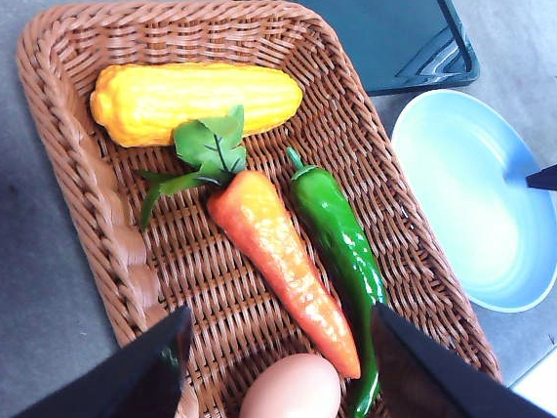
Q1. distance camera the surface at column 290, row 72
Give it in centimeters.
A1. 32.1 cm

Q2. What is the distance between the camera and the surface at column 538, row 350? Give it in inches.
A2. 15.4 in

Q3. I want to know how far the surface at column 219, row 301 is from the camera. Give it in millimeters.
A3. 263 mm

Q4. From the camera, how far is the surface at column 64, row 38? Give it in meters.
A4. 0.222 m

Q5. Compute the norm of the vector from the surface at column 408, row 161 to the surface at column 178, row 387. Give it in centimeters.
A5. 32.4 cm

